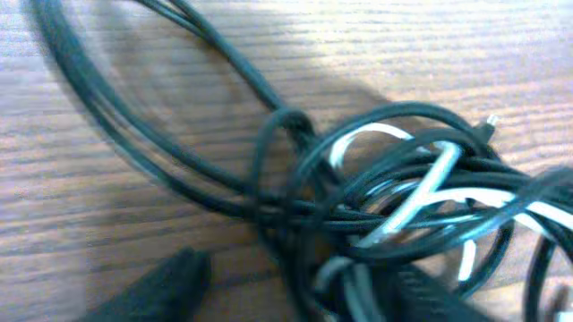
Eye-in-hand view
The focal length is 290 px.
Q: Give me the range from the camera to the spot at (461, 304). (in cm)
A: 6.1 cm
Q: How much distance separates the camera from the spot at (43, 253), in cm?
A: 9.2 cm
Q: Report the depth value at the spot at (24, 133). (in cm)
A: 10.1 cm
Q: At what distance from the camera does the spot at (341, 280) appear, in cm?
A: 9.8 cm
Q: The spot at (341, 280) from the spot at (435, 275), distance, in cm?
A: 4.9 cm
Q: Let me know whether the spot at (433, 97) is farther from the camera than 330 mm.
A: no
